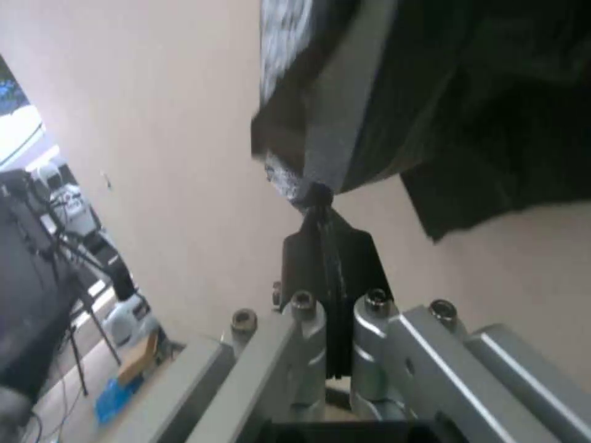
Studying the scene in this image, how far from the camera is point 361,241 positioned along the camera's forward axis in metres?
0.127

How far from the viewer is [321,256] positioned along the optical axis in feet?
0.407
